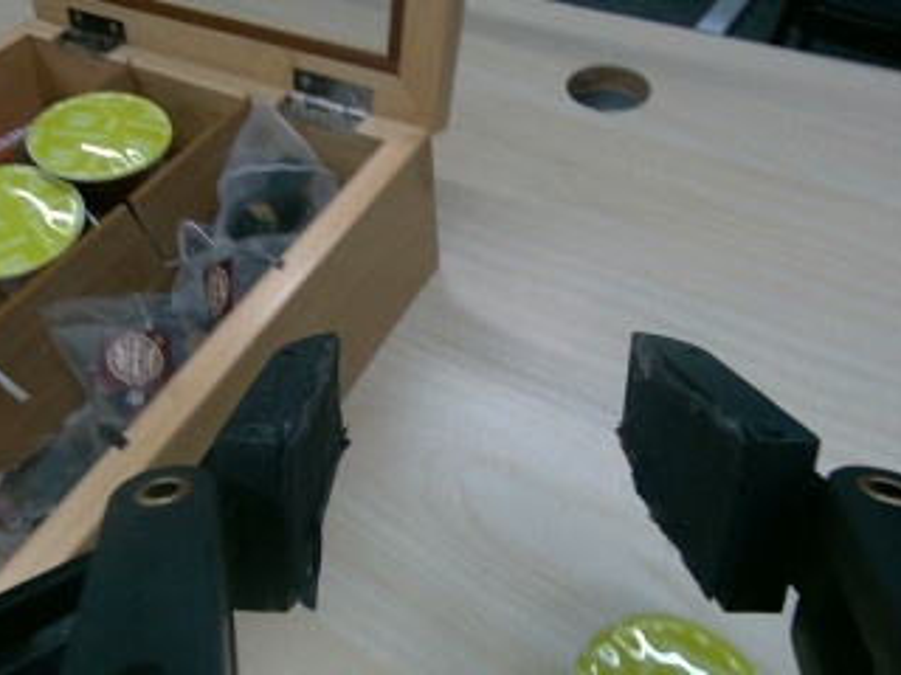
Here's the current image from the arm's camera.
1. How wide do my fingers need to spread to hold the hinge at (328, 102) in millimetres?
18
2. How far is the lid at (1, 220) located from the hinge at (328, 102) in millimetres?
128
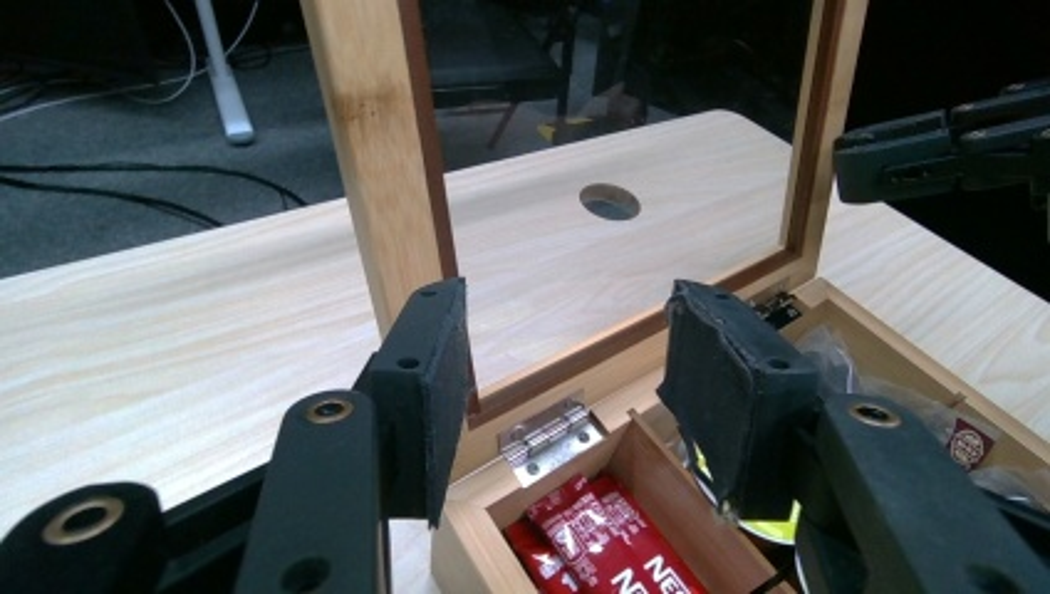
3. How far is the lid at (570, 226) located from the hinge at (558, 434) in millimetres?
75
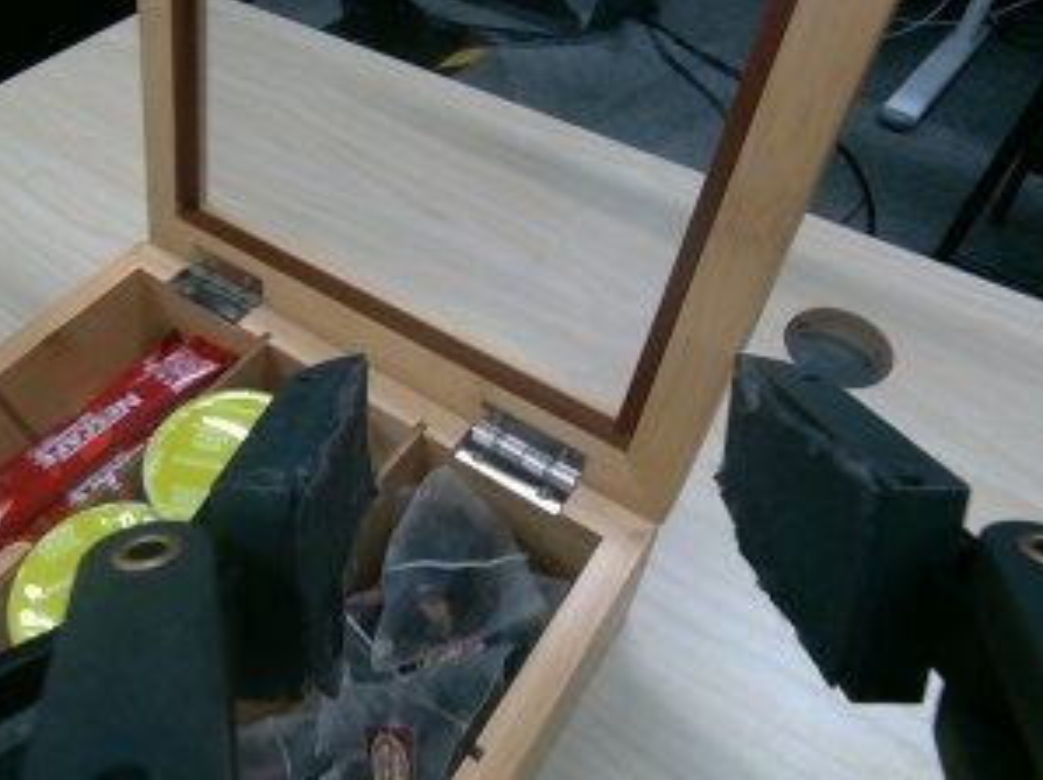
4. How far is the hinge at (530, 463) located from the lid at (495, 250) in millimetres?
67
